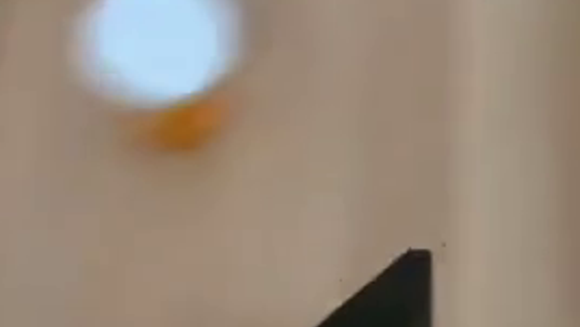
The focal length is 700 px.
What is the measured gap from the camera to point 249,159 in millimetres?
295

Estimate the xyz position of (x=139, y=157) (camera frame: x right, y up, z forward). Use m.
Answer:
(-0.056, 0.003, 0.293)

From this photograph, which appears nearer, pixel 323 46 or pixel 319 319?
pixel 319 319

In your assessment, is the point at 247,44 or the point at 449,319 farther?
the point at 247,44

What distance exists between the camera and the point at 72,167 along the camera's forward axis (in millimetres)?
290

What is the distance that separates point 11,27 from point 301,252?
0.143 metres

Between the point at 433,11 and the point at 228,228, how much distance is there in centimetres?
13.5

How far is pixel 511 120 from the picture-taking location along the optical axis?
308 millimetres

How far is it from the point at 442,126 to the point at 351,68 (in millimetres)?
47

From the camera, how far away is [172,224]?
28.6cm

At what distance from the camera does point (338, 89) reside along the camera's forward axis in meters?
0.306

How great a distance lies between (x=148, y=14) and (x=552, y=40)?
188 millimetres

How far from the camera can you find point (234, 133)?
298mm

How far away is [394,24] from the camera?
316 mm

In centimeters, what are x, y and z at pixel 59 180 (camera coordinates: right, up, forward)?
(-8.3, -0.6, 28.8)

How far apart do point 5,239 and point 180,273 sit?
0.062 m

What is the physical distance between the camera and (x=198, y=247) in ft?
0.932

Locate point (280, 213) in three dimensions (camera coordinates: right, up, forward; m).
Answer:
(-0.002, -0.020, 0.290)

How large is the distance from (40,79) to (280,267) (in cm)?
11.8

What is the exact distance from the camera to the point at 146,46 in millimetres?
236
